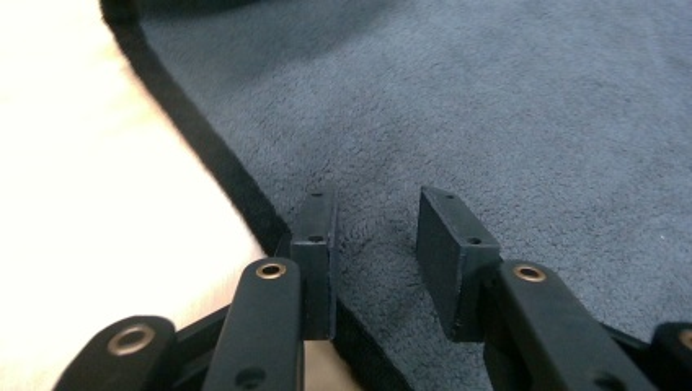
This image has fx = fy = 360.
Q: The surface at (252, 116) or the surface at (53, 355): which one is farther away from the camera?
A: the surface at (252, 116)
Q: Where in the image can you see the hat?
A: not visible
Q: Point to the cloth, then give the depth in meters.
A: (505, 123), 0.174 m
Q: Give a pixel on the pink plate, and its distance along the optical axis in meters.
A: not in view
